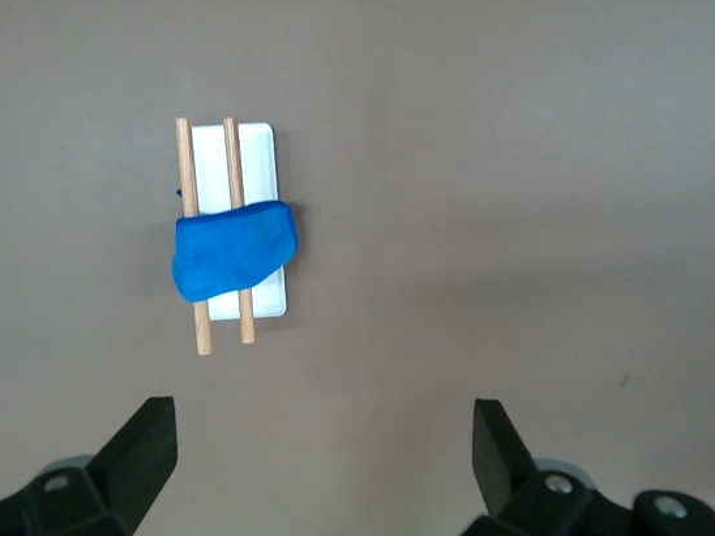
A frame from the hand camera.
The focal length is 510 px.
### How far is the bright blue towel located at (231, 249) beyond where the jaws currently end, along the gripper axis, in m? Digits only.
0.365

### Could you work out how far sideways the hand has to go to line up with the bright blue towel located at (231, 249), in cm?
12.0 left

